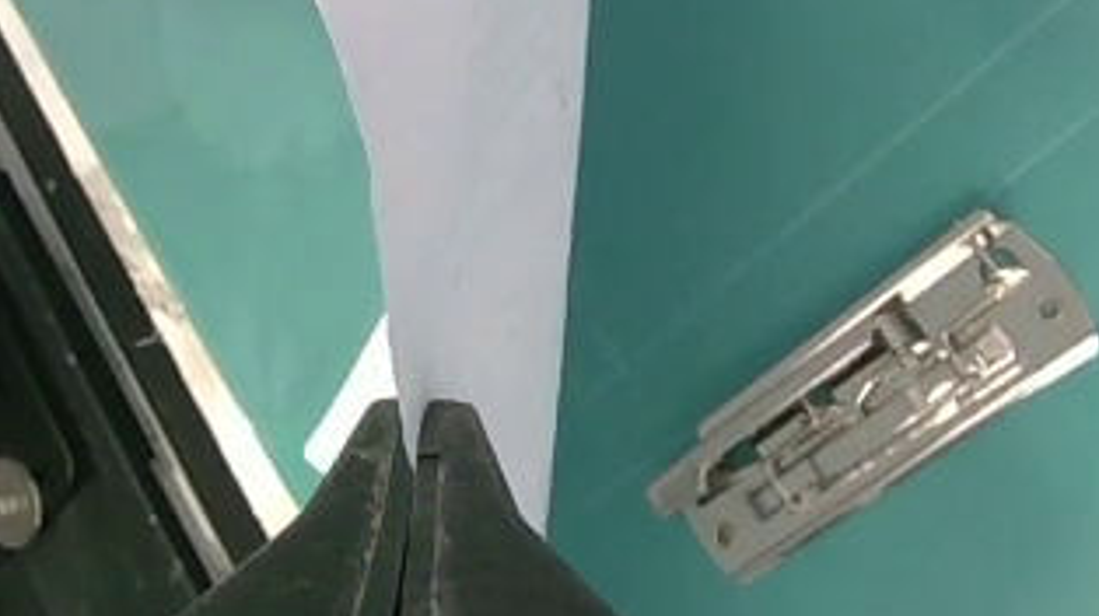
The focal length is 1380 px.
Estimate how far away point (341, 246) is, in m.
0.372
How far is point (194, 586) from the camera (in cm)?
41.1
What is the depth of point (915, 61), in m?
0.280
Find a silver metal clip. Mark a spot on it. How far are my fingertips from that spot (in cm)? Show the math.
Where the fingertips would meet: at (425, 424), depth ≈ 14.9 cm
Silver metal clip: at (981, 323), depth ≈ 27.4 cm
Ahead = object depth - fingertip depth = 27.4 - 14.9 = 12.5 cm
Right of the fingertips ≈ 10.6 cm
Down from the fingertips ≈ -0.3 cm
Total distance = √(ahead² + right² + down²) = √(12.5² + 10.6² + (-0.3)²) = 16.4 cm
